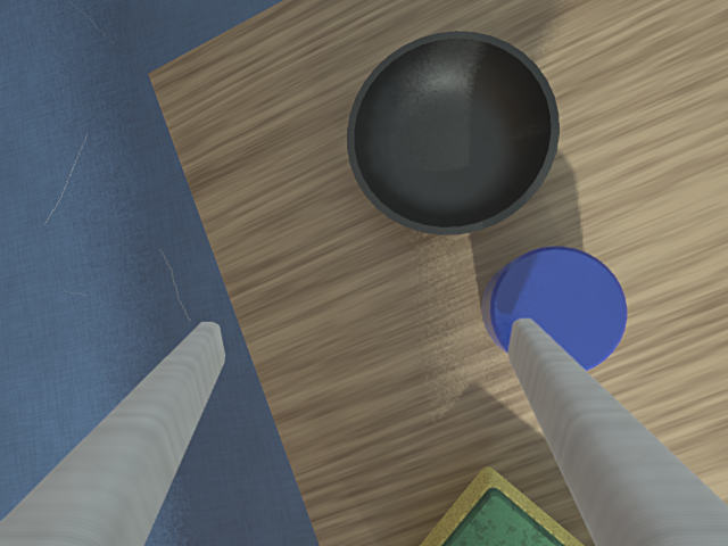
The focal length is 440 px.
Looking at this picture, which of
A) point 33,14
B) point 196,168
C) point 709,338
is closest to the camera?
point 709,338

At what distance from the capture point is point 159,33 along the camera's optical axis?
0.740ft

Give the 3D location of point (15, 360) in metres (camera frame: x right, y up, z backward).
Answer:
(-0.180, -0.045, -0.227)

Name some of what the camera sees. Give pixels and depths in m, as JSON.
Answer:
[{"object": "cylinder", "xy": [559, 302], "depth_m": 0.146}, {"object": "bowl", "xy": [453, 133], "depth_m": 0.191}]

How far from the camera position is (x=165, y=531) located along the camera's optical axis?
206 mm

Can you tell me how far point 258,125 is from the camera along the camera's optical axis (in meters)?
0.212

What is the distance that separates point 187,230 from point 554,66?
18.3 cm

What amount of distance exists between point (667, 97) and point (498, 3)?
81 millimetres

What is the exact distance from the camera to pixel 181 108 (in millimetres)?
220

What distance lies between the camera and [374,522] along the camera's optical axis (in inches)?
7.44

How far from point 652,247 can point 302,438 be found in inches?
6.62

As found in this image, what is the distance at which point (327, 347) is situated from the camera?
19.8cm

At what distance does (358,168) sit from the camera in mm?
176

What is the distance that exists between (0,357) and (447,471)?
0.232m

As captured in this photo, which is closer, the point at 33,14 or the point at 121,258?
the point at 121,258

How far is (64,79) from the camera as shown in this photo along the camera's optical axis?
0.768 ft

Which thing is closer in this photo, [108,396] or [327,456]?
[327,456]

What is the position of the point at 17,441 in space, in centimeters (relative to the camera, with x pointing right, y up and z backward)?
(-17.6, -8.6, -22.4)
